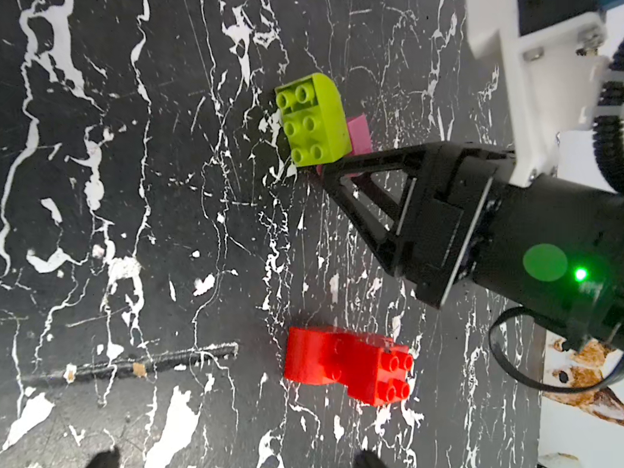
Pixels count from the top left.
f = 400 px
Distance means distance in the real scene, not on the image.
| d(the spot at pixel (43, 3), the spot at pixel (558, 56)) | 0.210 m |
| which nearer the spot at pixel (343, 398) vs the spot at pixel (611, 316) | the spot at pixel (611, 316) |
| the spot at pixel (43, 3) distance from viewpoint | 0.149 m |
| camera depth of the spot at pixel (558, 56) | 0.184 m |
